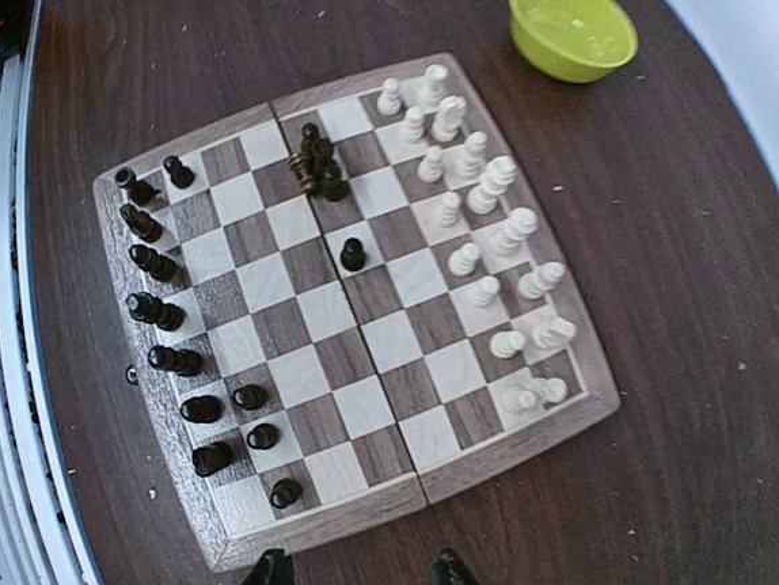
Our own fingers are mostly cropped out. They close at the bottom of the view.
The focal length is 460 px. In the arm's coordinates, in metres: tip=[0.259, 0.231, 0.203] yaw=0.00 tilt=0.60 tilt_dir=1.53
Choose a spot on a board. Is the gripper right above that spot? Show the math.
Board: pixel (379, 372)
Where the gripper would land: (352, 469)
Gap right in the picture ≈ 0.017 m
Gap up in the picture ≈ 0.057 m
Picture right, in the arm's axes = (cos(yaw), sin(yaw)) = (cos(0.00), sin(0.00)) = (1.000, 0.000)
Picture up, in the arm's axes = (-sin(yaw), cos(yaw)) = (0.000, 1.000)
Move = gap right · picture right + gap up · picture up = 0.017 · (1.000, 0.000) + 0.057 · (0.000, 1.000) = (0.017, 0.057) m
Target = tip + move = (0.259, 0.231) + (0.017, 0.057) = (0.276, 0.288) m
Length of the move = √(0.017² + 0.057²) = 0.059 m
Lined up (within 0.02 m)? 0.059 ≥ 0.02, so no
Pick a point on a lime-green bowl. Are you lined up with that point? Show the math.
Lime-green bowl: pixel (576, 41)
Where the gripper would land: (352, 469)
Gap right in the picture ≈ 0.208 m
Gap up in the picture ≈ 0.340 m
Picture right, in the arm's axes = (cos(yaw), sin(yaw)) = (cos(0.00), sin(0.00)) = (1.000, 0.000)
Picture up, in the arm's axes = (-sin(yaw), cos(yaw)) = (0.000, 1.000)
Move = gap right · picture right + gap up · picture up = 0.208 · (1.000, 0.000) + 0.340 · (0.000, 1.000) = (0.208, 0.340) m
Target = tip + move = (0.259, 0.231) + (0.208, 0.340) = (0.467, 0.571) m
Length of the move = √(0.208² + 0.340²) = 0.399 m
Lined up (within 0.02 m)? 0.399 ≥ 0.02, so no
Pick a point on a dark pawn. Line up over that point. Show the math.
Dark pawn: pixel (179, 173)
Where the gripper would land: (352, 469)
Gap right in the picture ≈ -0.109 m
Gap up in the picture ≈ 0.185 m
Picture right, in the arm's axes = (cos(yaw), sin(yaw)) = (cos(0.00), sin(0.00)) = (1.000, 0.000)
Picture up, in the arm's axes = (-sin(yaw), cos(yaw)) = (0.000, 1.000)
Move = gap right · picture right + gap up · picture up = -0.109 · (1.000, 0.000) + 0.185 · (0.000, 1.000) = (-0.109, 0.185) m
Target = tip + move = (0.259, 0.231) + (-0.109, 0.185) = (0.150, 0.416) m
Length of the move = √((-0.109)² + 0.185²) = 0.215 m
Lined up before moving (within 0.02 m)? 0.215 ≥ 0.02, so no
